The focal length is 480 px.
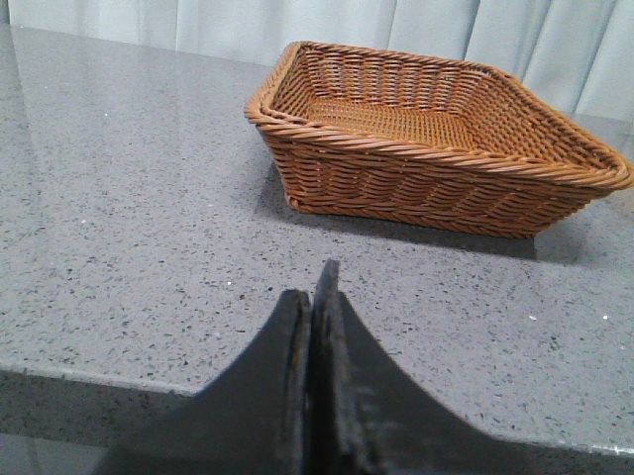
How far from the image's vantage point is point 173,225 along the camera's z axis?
29.0cm

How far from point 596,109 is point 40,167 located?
768mm

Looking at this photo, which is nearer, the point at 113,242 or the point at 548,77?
the point at 113,242

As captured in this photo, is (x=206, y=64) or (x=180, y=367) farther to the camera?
(x=206, y=64)

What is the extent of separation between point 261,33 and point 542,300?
0.605 m

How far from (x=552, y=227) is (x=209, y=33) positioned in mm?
582

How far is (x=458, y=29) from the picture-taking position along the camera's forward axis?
2.353ft

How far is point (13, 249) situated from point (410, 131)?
367mm

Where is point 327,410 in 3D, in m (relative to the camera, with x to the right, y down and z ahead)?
(0.002, 0.032, 0.081)

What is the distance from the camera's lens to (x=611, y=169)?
0.999 ft

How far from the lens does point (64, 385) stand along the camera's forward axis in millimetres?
184

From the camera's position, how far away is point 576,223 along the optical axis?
37.9 centimetres

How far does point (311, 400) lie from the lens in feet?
0.318

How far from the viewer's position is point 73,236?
26.5 cm

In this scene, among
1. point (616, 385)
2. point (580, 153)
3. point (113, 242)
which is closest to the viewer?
point (616, 385)

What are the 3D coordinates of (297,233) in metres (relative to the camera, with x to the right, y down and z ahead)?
(-0.013, 0.011, 0.302)

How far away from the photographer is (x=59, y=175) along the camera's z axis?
327mm

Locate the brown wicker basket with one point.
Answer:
(436,138)
